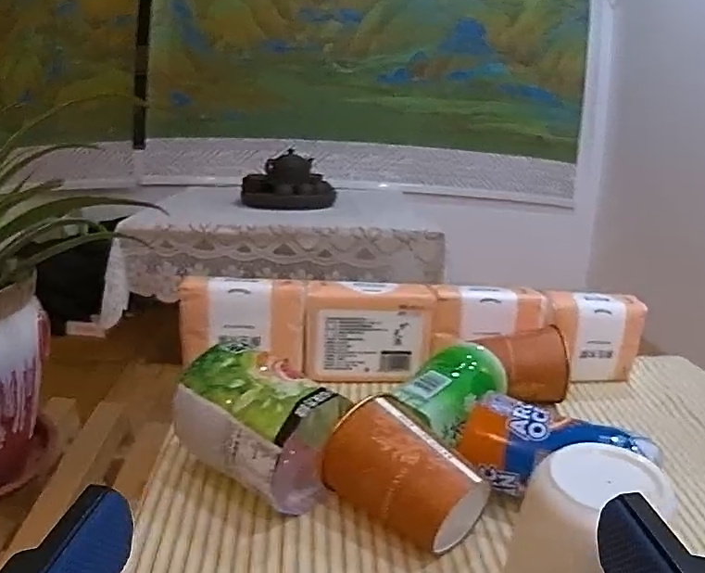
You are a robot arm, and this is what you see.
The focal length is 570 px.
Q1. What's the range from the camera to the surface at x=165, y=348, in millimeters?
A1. It's about 1257 mm away.

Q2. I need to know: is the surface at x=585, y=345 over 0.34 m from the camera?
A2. yes

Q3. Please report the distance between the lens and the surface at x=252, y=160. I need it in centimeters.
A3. The surface at x=252, y=160 sits about 179.9 cm away.

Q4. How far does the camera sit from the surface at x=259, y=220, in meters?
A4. 1.237 m.

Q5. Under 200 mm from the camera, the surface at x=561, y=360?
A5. no

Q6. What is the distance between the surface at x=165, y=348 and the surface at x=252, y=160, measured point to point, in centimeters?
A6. The distance is about 77.6 cm.

